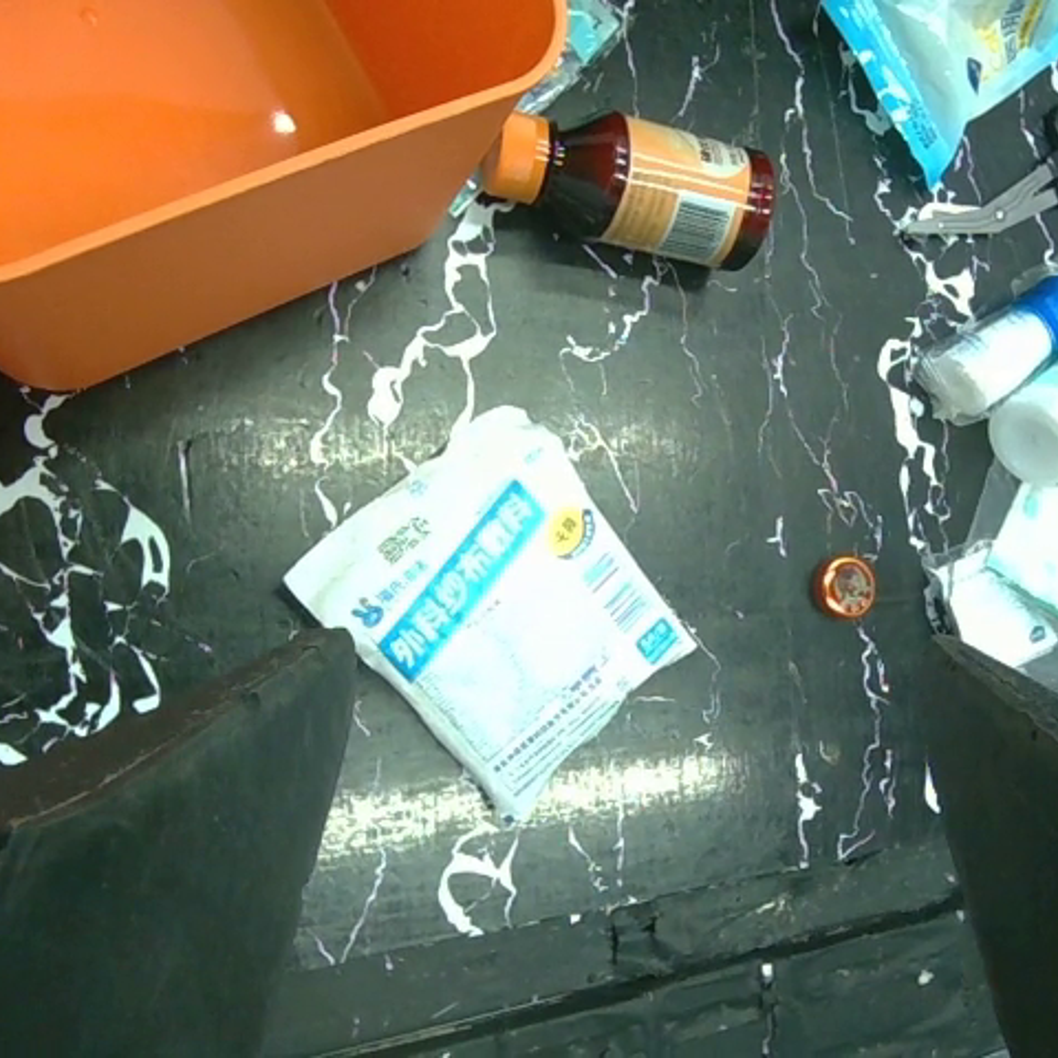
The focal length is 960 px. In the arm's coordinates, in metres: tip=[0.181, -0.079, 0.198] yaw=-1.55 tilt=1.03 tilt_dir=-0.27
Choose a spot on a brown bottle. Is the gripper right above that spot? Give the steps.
Brown bottle: at (646, 188)
Going straight down, the gripper lands at: (412, 638)
Error right in the picture ≈ 0.070 m
Error up in the picture ≈ 0.151 m
Picture right, in the arm's axes = (cos(yaw), sin(yaw)) = (cos(-1.55), sin(-1.55)) = (0.021, -1.000)
Picture up, in the arm's axes = (-sin(yaw), cos(yaw)) = (1.000, 0.021)
Move = error right × picture right + error up × picture up = 0.070 × (0.021, -1.000) + 0.151 × (1.000, 0.021) = (0.152, -0.067) m
Goal = tip + move = (0.181, -0.079) + (0.152, -0.067) = (0.333, -0.146) m
Distance to move = √(0.152² + (-0.067)²) = 0.166 m
Lined up (within 0.02 m)? 0.166 ≥ 0.02, so no
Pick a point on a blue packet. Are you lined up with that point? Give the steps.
Blue packet: at (953, 54)
Going straight down, the gripper lands at: (412, 638)
Error right in the picture ≈ 0.219 m
Error up in the picture ≈ 0.245 m
Picture right, in the arm's axes = (cos(yaw), sin(yaw)) = (cos(-1.55), sin(-1.55)) = (0.021, -1.000)
Picture up, in the arm's axes = (-sin(yaw), cos(yaw)) = (1.000, 0.021)
Move = error right × picture right + error up × picture up = 0.219 × (0.021, -1.000) + 0.245 × (1.000, 0.021) = (0.250, -0.214) m
Goal = tip + move = (0.181, -0.079) + (0.250, -0.214) = (0.431, -0.293) m
Distance to move = √(0.250² + (-0.214)²) = 0.329 m
Lined up (within 0.02 m)? 0.329 ≥ 0.02, so no
